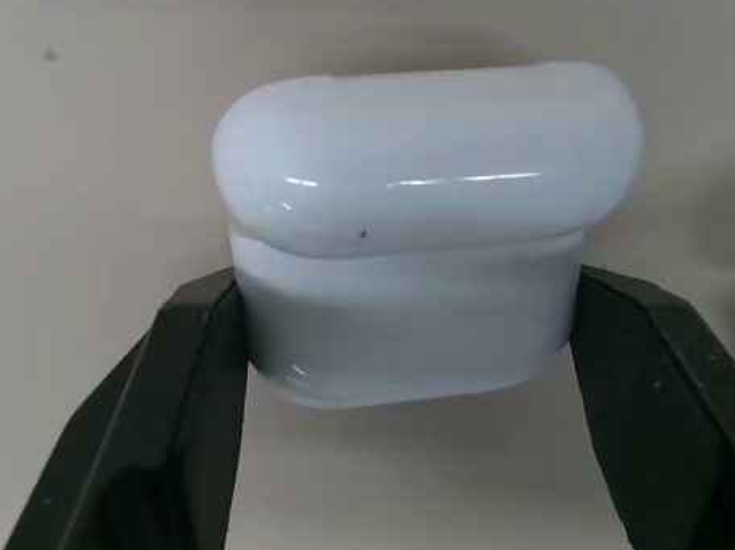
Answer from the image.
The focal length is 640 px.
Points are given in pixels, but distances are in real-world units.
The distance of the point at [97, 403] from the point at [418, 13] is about 6.2 cm.
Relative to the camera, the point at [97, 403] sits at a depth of 6.6 cm.
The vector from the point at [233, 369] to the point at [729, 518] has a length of 5.8 cm.
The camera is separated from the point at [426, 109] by 7.6 cm.
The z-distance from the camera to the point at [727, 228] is 9.9 cm.
